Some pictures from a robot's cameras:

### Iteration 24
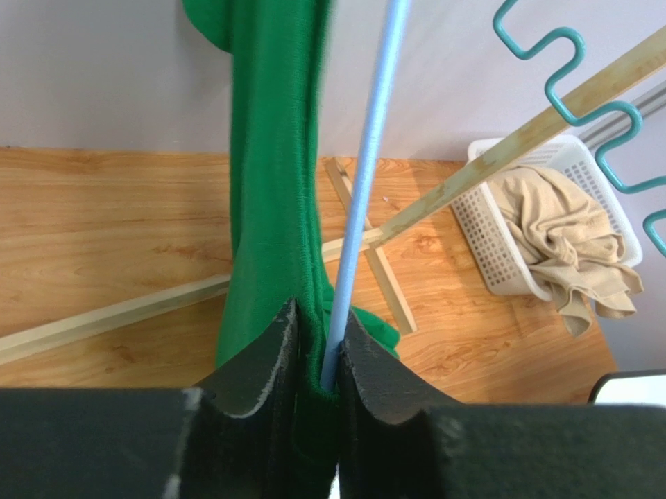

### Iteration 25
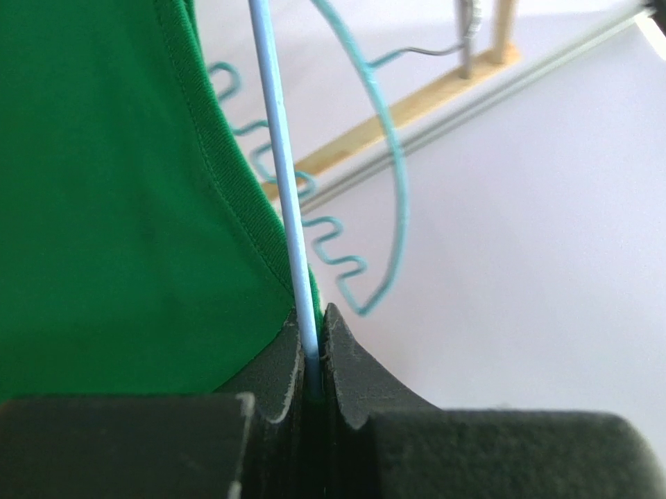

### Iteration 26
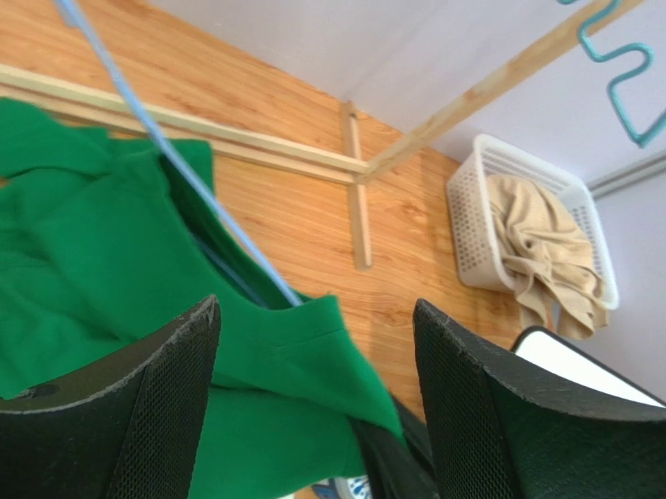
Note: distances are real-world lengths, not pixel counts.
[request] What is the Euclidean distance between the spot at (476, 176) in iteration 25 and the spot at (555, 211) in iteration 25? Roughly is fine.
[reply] It comes to 0.17 m.
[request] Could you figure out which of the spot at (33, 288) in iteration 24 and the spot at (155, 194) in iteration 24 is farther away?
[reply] The spot at (155, 194) in iteration 24.
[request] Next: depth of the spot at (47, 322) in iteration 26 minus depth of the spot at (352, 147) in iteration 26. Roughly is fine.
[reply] Depth difference is -0.34 m.
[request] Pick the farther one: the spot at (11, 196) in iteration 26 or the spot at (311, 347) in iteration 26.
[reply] My answer is the spot at (11, 196) in iteration 26.
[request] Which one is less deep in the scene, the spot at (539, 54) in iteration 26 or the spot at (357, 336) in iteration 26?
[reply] The spot at (539, 54) in iteration 26 is closer.
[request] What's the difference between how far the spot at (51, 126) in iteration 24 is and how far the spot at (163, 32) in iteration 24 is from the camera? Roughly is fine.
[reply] It's 0.07 m deeper.
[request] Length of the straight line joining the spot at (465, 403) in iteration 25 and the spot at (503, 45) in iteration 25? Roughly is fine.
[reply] Best guess: 0.75 m.
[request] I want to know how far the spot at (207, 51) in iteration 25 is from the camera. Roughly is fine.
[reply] 0.49 m from the camera.
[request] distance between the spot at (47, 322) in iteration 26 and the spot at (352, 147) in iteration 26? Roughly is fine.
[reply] I get 0.47 m.
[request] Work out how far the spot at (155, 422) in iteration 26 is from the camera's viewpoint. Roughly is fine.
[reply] Close to 0.09 m.
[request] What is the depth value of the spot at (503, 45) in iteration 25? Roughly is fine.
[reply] Roughly 0.41 m.
